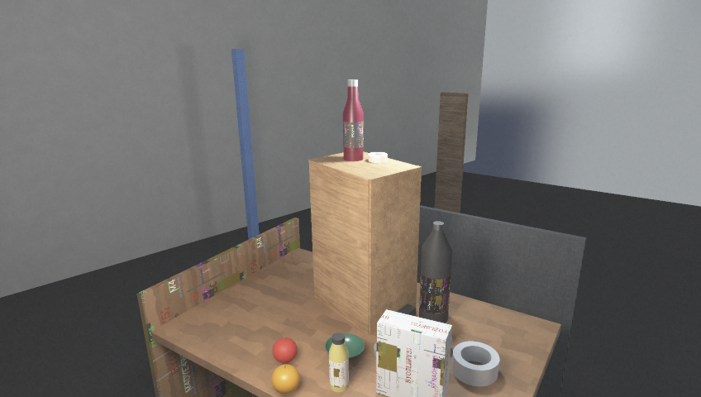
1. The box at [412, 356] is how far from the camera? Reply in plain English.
Maybe 1.04 metres.
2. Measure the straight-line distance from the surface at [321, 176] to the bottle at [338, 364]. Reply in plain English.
Approximately 0.52 metres.
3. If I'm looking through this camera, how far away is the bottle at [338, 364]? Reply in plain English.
1.10 metres, roughly.
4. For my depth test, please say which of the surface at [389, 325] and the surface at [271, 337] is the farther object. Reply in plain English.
The surface at [271, 337] is more distant.
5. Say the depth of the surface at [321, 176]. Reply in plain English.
It's about 1.35 metres away.
